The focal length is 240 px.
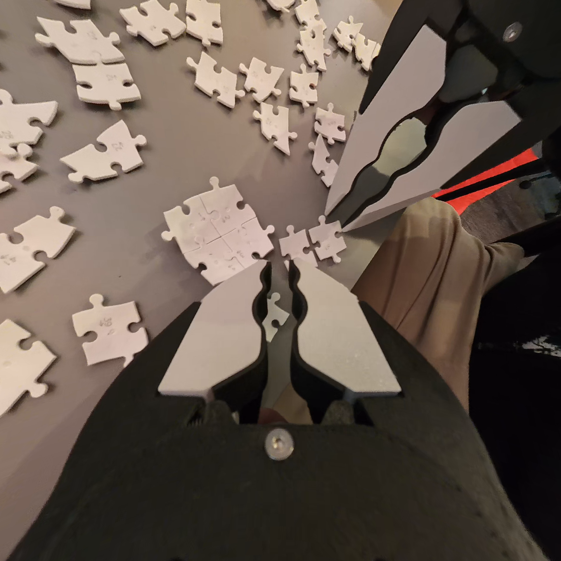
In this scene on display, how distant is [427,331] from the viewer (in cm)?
26.3

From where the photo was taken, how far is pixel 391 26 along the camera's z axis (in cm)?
11.3

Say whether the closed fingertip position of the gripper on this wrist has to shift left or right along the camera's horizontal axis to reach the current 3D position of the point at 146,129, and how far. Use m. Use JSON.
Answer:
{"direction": "left", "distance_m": 0.082}

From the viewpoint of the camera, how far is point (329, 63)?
0.215 metres

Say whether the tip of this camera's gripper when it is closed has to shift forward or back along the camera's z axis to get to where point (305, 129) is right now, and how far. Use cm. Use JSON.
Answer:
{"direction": "forward", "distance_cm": 5.1}

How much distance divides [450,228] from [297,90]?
9.74 inches

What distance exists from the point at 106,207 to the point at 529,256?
559 millimetres

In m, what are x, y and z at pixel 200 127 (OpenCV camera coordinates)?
(-0.054, -0.103, 0.159)

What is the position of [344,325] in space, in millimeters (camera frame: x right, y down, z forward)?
(22, 16, 83)

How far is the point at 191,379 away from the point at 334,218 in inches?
6.42

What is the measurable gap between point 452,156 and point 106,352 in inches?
8.31

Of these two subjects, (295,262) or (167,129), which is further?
(167,129)

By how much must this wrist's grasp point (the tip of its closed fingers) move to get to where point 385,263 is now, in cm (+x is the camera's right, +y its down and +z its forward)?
(12.6, -1.0, 14.0)

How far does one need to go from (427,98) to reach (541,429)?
9.18 inches

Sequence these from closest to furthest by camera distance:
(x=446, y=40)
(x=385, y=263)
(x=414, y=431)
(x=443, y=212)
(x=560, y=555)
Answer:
(x=414, y=431), (x=446, y=40), (x=560, y=555), (x=385, y=263), (x=443, y=212)

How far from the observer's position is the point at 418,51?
0.372 ft

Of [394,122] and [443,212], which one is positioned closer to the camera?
[394,122]

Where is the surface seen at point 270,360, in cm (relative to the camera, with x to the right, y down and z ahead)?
(-0.6, 5.3, 15.5)

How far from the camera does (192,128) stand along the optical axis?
0.156 meters

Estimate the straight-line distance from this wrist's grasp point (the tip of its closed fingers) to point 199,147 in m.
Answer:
0.096

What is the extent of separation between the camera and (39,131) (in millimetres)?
121

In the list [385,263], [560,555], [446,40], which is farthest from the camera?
[385,263]

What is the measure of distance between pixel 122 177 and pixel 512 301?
14.07 inches

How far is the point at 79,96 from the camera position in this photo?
0.128 metres

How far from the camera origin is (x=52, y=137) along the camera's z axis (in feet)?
0.410

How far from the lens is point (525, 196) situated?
6.045 ft

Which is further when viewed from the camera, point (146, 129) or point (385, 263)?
point (385, 263)
